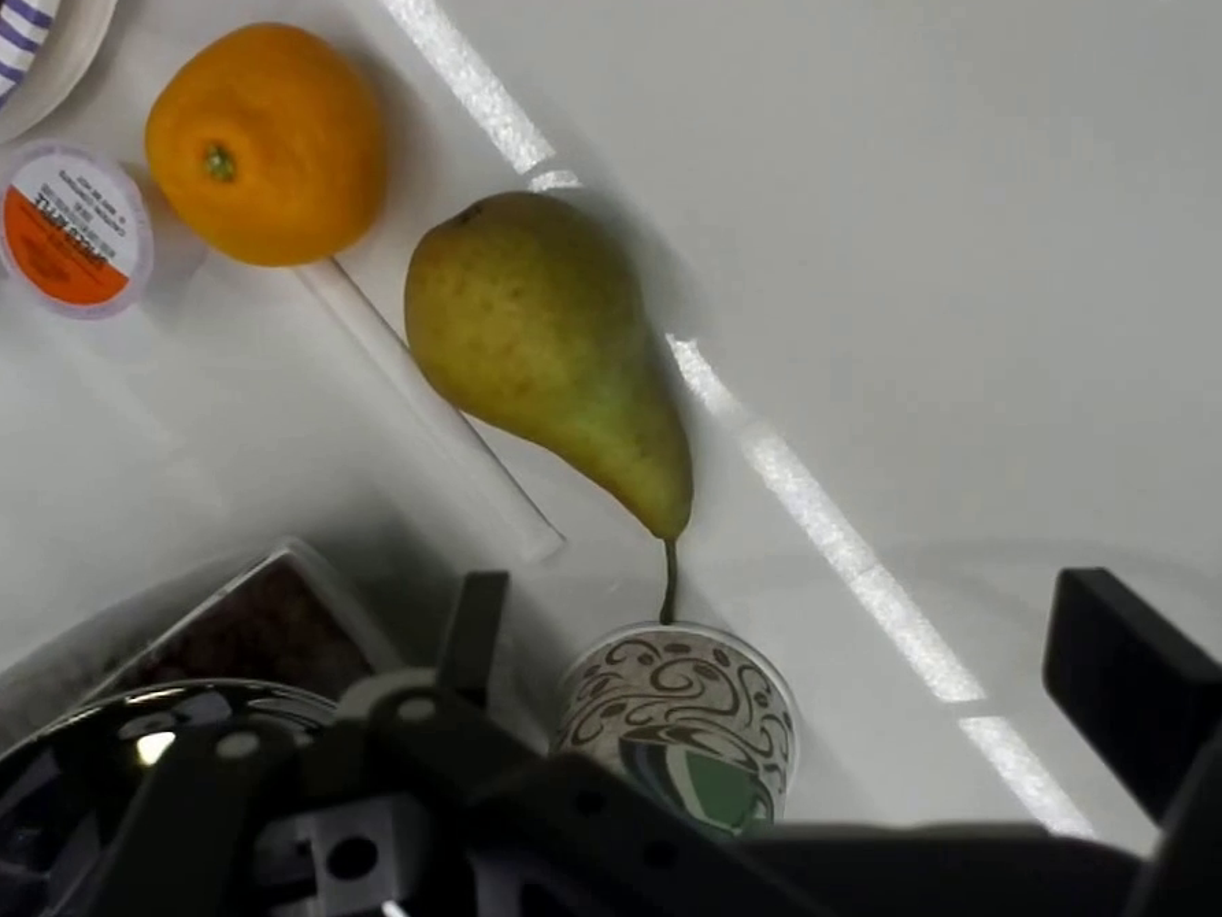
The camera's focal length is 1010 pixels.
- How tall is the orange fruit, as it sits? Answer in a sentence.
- It's 5.9 cm tall.
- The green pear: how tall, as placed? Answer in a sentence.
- It's 6.0 cm tall.
